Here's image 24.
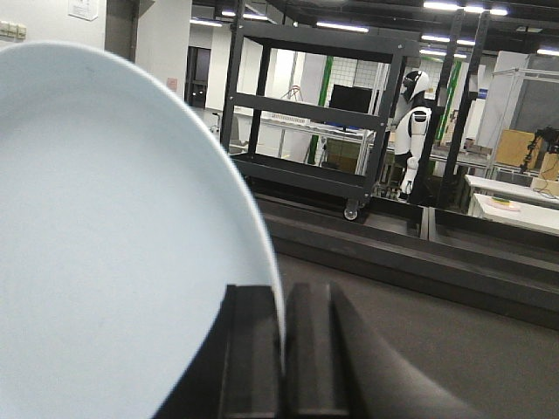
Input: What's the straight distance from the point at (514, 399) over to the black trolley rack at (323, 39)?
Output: Straight-line distance, the point at (514, 399) to the black trolley rack at (323, 39): 160.6 cm.
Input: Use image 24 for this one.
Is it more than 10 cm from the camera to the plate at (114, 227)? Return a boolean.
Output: true
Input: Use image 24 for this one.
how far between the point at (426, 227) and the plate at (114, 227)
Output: The distance of the point at (426, 227) from the plate at (114, 227) is about 159.6 cm.
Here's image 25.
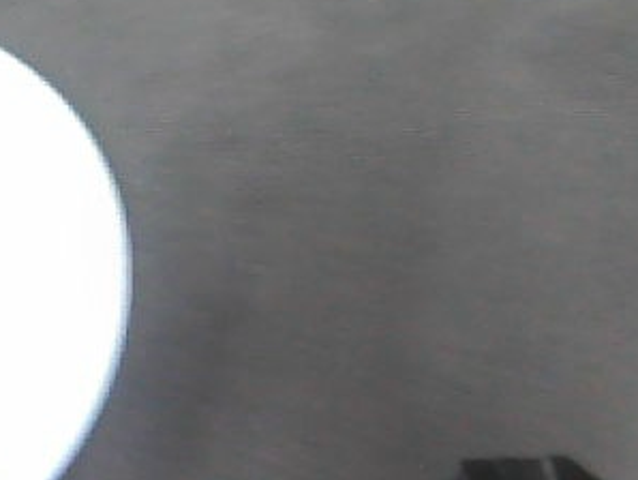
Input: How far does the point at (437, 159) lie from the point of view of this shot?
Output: The distance from the camera to the point at (437, 159) is 35.6 cm.
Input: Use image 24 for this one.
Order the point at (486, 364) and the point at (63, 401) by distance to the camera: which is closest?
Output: Looking at the point at (486, 364) and the point at (63, 401), what sits nearer the lens is the point at (63, 401).
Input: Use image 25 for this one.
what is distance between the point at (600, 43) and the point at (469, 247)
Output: A string stretched from the point at (600, 43) to the point at (469, 247) would measure 9.2 cm.
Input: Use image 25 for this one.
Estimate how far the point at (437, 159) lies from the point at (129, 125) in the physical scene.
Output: Measured point to point, the point at (129, 125) and the point at (437, 159) are 10.4 cm apart.
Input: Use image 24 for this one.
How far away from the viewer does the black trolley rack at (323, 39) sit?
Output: The black trolley rack at (323, 39) sits 190.8 cm from the camera.
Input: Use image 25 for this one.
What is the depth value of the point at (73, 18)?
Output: The estimated depth of the point at (73, 18) from the camera is 36.0 cm.
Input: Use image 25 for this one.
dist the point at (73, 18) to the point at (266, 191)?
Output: The segment joining the point at (73, 18) and the point at (266, 191) has a length of 9.3 cm.
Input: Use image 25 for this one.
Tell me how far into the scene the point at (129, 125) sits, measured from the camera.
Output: Seen from the camera, the point at (129, 125) lies at a depth of 34.9 cm.
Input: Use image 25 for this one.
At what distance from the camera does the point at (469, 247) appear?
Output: The point at (469, 247) appears at a camera distance of 34.6 cm.
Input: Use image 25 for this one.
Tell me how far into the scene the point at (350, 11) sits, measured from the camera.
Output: The distance between the lens and the point at (350, 11) is 37.4 cm.
